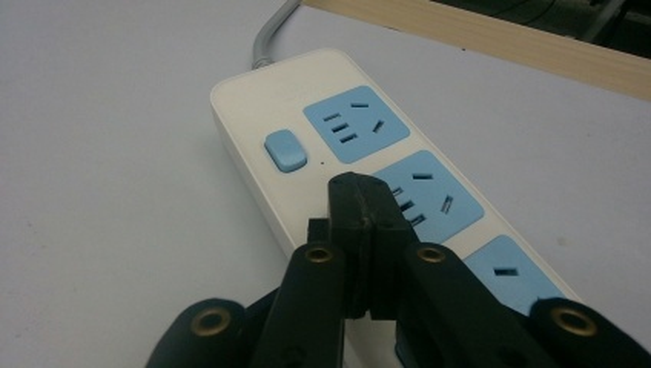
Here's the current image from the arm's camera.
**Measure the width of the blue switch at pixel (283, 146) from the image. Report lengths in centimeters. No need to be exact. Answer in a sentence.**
The physical width of the blue switch at pixel (283, 146) comes out to 1 centimeter.

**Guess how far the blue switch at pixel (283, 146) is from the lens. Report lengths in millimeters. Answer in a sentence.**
The estimated depth of the blue switch at pixel (283, 146) from the camera is 126 millimeters.

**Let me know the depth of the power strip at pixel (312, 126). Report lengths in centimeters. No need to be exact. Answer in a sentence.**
The distance between the lens and the power strip at pixel (312, 126) is 14 centimeters.

